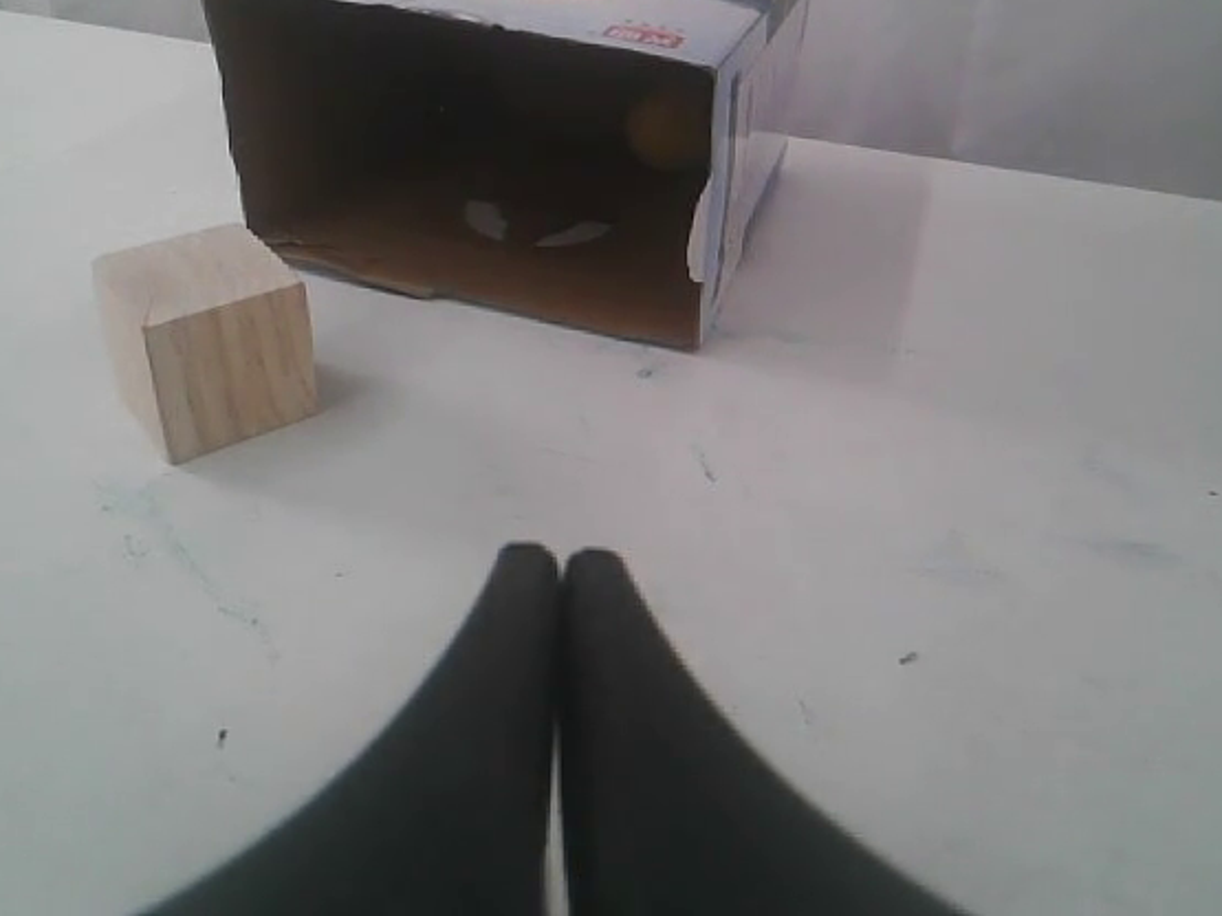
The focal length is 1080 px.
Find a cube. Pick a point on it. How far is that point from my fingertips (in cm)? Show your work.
Where the fingertips would meet: at (555, 630), depth ~ 12.0 cm
Cube: at (203, 311), depth ~ 38.2 cm
Ahead = object depth - fingertip depth = 38.2 - 12.0 = 26.2 cm
Right of the fingertips ~ -12.4 cm
Down from the fingertips ~ -4.2 cm
Straight-line distance = sqrt(ahead**2 + right**2 + down**2) = sqrt(26.2**2 + (-12.4)**2 + (-4.2)**2) = 29.3 cm
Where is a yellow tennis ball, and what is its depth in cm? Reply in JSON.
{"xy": [659, 113], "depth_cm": 64.9}
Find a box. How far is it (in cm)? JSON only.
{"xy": [516, 113], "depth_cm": 68.7}
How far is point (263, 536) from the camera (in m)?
0.376
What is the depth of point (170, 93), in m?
0.732
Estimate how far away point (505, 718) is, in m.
0.082
